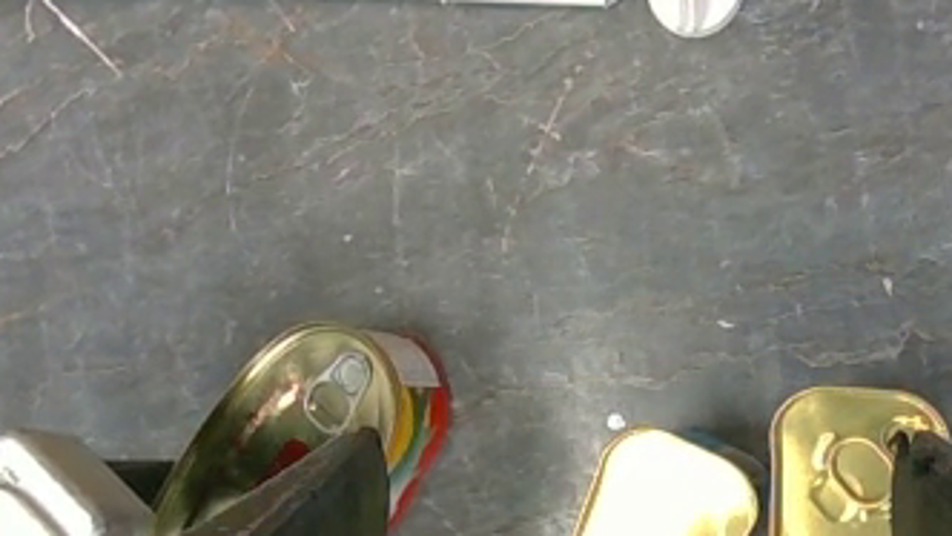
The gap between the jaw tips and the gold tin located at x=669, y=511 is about 0.22 m.
